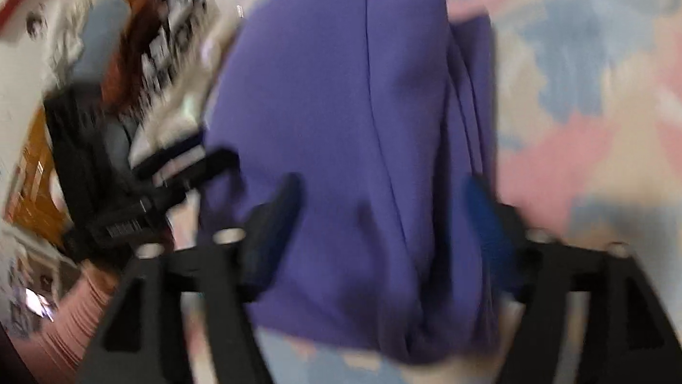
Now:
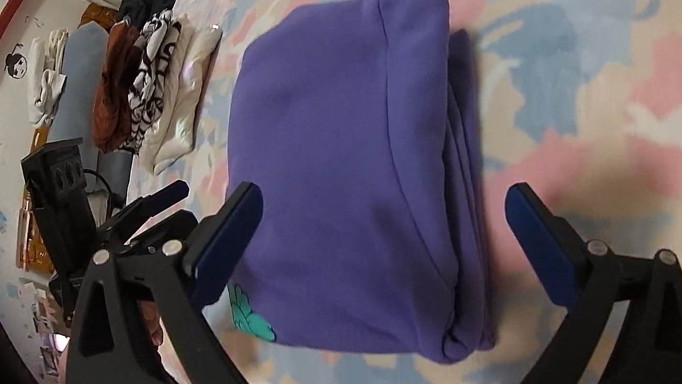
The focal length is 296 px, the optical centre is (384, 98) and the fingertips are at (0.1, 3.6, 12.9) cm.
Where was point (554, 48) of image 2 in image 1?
[578, 35]
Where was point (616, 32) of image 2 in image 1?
[640, 24]
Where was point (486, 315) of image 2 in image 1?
[490, 309]
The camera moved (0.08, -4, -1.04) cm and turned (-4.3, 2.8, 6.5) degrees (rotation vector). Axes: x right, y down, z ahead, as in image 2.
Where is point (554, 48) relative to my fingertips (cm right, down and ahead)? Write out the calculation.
In image 1: (578, 35)
Lens distortion: too large to triangulate
Depth by eye ≈ 20.0 cm
Right of the camera ≈ 13.2 cm
Down from the camera ≈ -3.9 cm
From the fingertips = (right, down, depth) - fingertips = (13.2, -3.9, 20.0) - (0.1, 3.6, 12.9) = (13.1, -7.5, 7.1) cm
Between the fingers? no
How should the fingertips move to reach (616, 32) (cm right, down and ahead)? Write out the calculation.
In image 1: (640, 24)
Lens distortion: too large to triangulate
Depth by eye ≈ 17.0 cm
Right of the camera ≈ 17.8 cm
Down from the camera ≈ -5.1 cm
From the fingertips = (right, down, depth) - fingertips = (17.8, -5.1, 17.0) - (0.1, 3.6, 12.9) = (17.7, -8.7, 4.1) cm
Between the fingers? no
